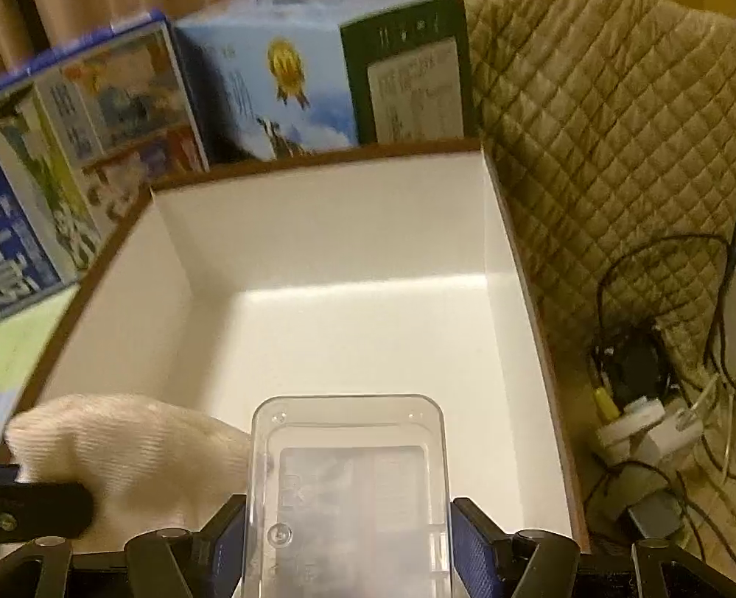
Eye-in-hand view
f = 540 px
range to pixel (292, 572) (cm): 11.4
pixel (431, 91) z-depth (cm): 40.7
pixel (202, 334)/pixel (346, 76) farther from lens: pixel (202, 334)
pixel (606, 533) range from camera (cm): 55.7
